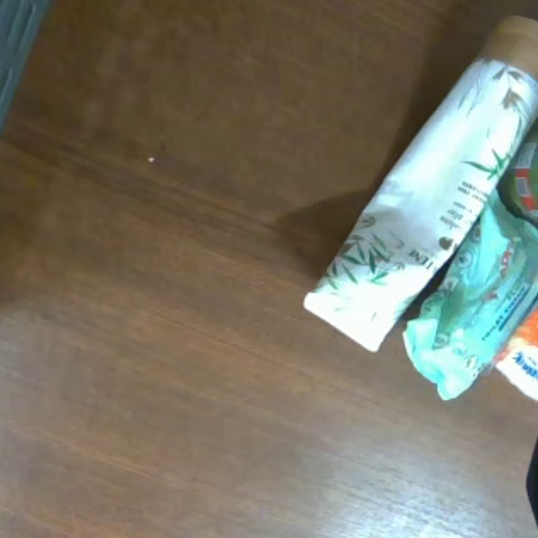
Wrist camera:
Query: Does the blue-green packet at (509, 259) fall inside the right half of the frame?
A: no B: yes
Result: B
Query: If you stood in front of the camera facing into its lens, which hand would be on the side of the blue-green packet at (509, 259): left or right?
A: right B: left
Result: B
